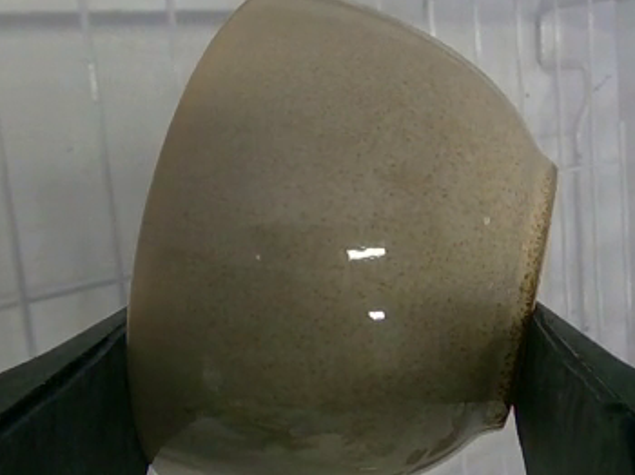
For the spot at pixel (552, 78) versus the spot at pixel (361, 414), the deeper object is the spot at pixel (552, 78).
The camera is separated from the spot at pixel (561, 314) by 0.407 m.
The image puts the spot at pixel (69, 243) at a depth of 0.242 m.
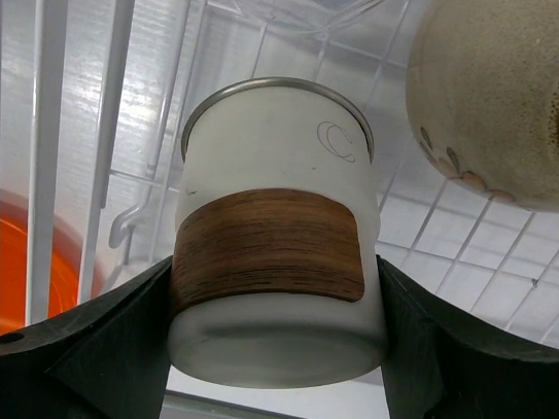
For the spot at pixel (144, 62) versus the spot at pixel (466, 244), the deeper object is the spot at pixel (466, 244).
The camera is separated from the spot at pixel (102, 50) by 0.211 m.
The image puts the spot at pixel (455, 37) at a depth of 0.139 m.
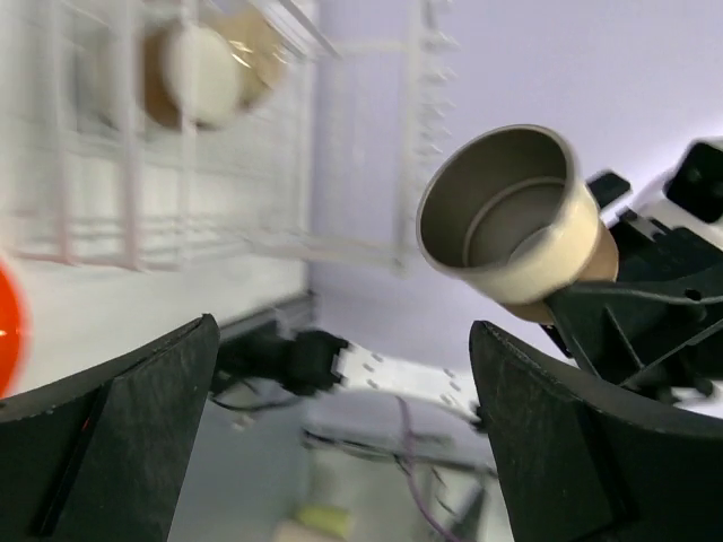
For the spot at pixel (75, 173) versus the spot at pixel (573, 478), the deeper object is the spot at pixel (75, 173).
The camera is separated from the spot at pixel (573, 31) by 0.740 m.
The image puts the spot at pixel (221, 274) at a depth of 0.575 m.
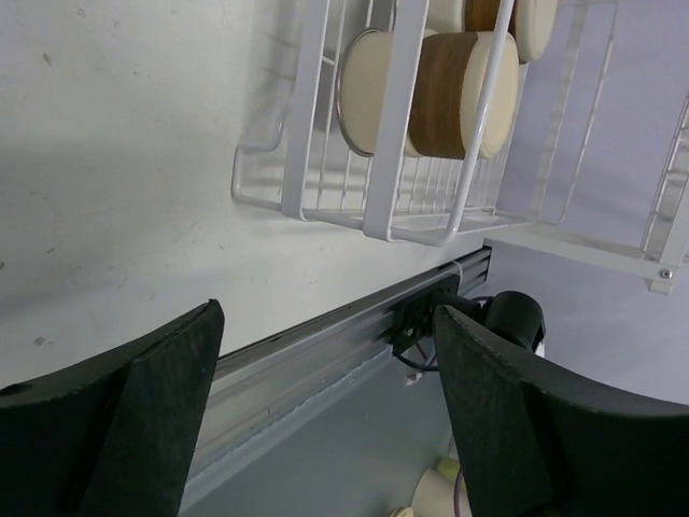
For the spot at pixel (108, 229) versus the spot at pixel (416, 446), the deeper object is the spot at pixel (416, 446).
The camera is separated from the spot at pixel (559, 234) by 0.460 m.
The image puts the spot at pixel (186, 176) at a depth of 0.227 m.
